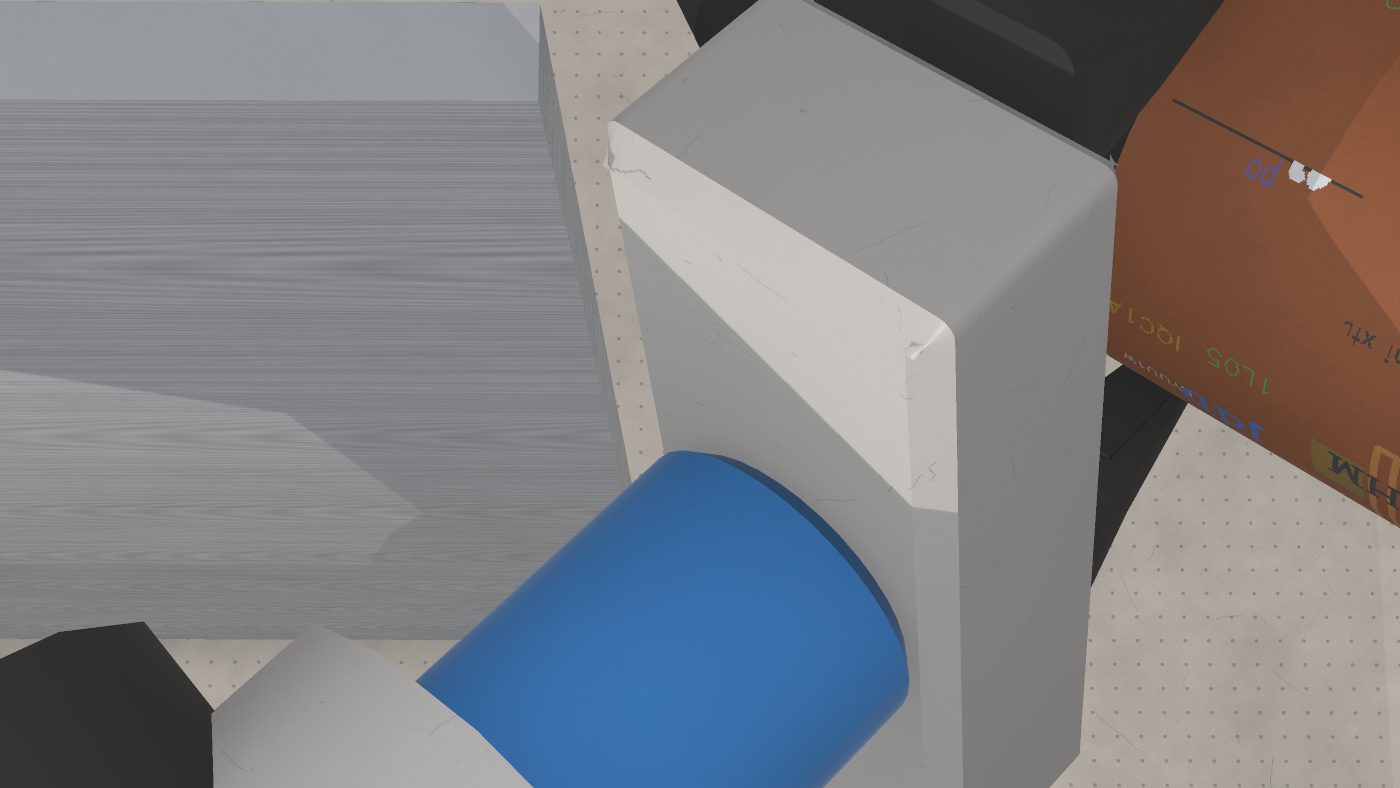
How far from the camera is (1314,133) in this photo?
0.309m

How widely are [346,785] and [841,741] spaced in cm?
7.2

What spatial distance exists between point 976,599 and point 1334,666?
51.37 inches

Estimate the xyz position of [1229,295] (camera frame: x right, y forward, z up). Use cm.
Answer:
(7.7, 32.1, 1.4)

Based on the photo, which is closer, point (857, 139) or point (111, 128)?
point (857, 139)

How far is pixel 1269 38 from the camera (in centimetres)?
31.5

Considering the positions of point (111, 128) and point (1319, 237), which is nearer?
point (1319, 237)

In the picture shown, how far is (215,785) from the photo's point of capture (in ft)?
0.852

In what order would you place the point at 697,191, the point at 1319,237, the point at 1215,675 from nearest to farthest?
the point at 697,191 < the point at 1319,237 < the point at 1215,675

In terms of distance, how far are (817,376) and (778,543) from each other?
1.17 inches

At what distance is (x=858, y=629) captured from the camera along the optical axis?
29.1 cm

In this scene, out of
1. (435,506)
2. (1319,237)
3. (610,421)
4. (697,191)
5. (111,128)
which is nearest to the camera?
(697,191)

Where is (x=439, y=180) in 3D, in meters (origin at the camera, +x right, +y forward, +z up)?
(-0.056, 0.473, 0.046)

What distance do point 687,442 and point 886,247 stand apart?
2.55 inches

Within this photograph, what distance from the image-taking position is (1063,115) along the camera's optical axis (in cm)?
27.7

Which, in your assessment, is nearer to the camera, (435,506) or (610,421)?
(610,421)

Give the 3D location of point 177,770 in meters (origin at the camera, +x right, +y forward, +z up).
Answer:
(-0.060, 0.255, -0.044)

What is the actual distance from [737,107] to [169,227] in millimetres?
269

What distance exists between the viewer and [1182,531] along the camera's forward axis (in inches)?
60.84

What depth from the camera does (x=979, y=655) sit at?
0.308 m

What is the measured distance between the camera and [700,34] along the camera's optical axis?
1.269ft

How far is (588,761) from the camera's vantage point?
0.274 m

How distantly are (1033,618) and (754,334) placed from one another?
0.071m
